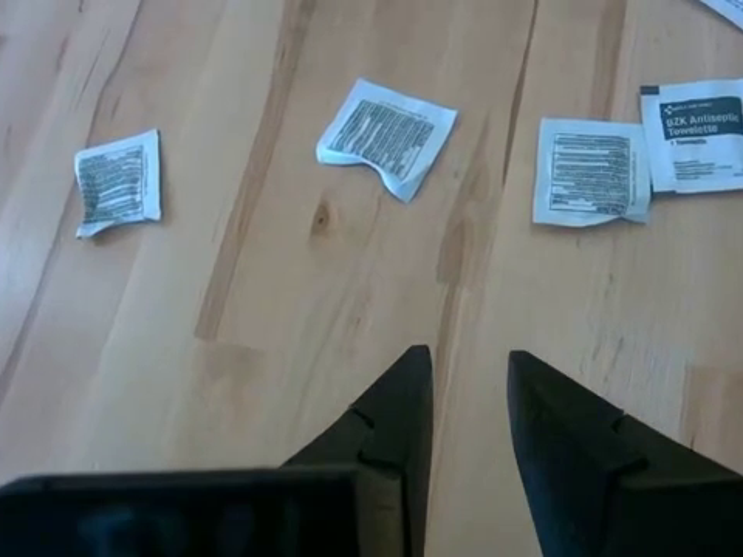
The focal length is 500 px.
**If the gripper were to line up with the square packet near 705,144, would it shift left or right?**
Hmm, right.

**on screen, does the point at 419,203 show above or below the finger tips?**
The point at 419,203 appears above the finger tips in the shot.

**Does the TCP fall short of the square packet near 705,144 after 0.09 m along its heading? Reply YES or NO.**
YES

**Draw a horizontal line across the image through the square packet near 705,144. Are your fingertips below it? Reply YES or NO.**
YES.

